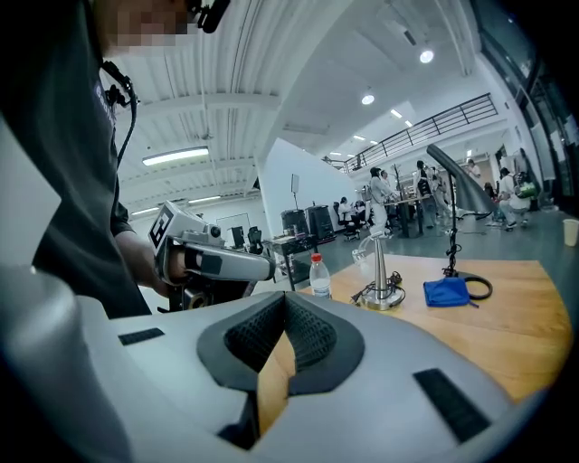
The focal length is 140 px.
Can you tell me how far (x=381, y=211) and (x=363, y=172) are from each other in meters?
2.878

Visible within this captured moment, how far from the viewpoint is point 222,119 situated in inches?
67.28

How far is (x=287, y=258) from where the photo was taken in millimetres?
1644

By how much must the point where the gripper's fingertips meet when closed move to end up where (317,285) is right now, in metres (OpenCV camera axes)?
(0.096, 0.123, 0.300)

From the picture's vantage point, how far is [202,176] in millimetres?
3529

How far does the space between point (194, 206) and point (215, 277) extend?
17.266 ft

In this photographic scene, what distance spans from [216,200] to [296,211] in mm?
3010

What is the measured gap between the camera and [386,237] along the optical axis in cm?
264.8

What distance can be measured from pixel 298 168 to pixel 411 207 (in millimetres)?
3500

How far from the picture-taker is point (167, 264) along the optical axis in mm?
130

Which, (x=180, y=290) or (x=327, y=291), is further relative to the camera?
(x=327, y=291)

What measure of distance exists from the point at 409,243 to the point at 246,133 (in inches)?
144.33

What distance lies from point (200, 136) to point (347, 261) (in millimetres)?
3399

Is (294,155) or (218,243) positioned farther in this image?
(294,155)

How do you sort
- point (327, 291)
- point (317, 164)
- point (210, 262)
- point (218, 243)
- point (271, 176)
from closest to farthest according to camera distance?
point (210, 262) < point (218, 243) < point (327, 291) < point (271, 176) < point (317, 164)

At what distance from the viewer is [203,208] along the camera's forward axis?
4.288m

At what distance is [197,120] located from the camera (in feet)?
5.015

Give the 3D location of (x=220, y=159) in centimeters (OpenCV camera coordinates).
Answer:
(-167.4, -168.0, 288.7)

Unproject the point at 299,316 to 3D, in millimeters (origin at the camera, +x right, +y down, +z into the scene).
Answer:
(7, 60, 85)

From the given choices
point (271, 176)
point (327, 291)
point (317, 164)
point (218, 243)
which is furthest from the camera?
point (317, 164)

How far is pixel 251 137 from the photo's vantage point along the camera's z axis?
7.873ft

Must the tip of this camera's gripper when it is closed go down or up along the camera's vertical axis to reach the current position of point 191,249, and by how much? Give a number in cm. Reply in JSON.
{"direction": "up", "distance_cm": 3.0}

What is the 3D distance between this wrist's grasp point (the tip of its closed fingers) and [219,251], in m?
0.079

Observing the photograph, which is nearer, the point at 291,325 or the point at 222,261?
the point at 291,325

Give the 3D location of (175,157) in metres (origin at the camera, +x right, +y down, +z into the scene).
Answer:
(-1.991, -1.242, 1.801)

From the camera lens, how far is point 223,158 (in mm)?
2901

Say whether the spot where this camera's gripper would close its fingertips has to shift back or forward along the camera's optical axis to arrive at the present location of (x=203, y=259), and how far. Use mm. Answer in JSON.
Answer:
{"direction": "forward", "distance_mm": 25}
